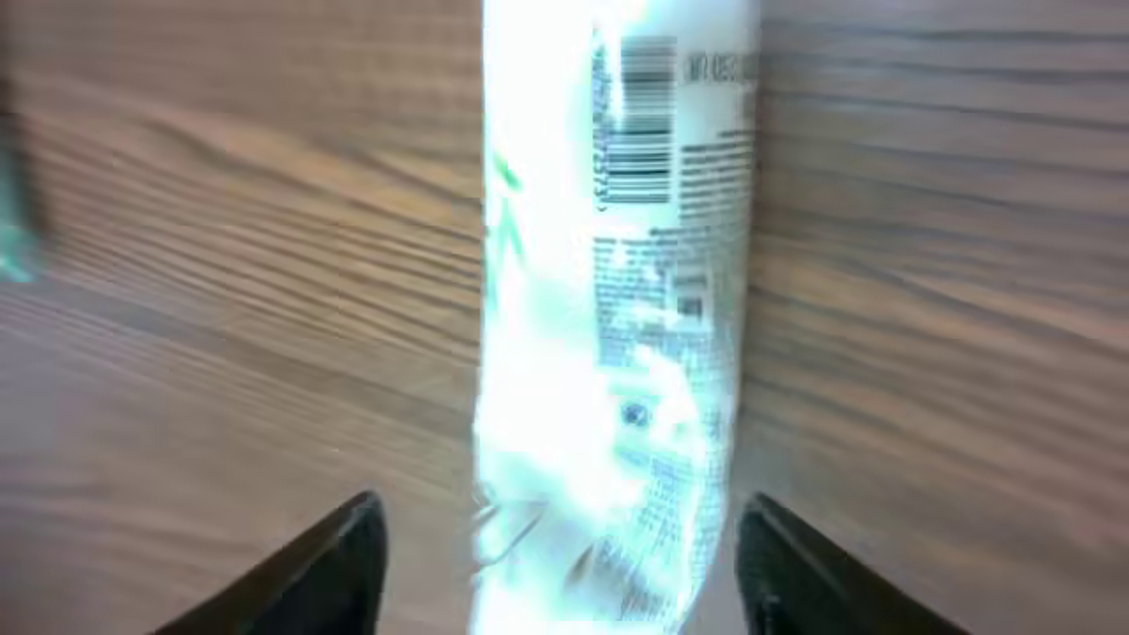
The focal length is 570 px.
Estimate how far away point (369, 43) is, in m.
0.15
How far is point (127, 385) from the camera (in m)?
0.22
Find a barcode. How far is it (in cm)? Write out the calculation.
Pixel: (641, 131)
Endpoints: (637, 203), (644, 37)
Apparent span = sqrt((644 - 637)^2 + (203 - 37)^2) = 166 px
Real span ≈ 2.5 cm
Distance from the camera = focal length * real span / apparent span = 570 * 2.5 / 166 = 8.6 cm
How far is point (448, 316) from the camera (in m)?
0.17
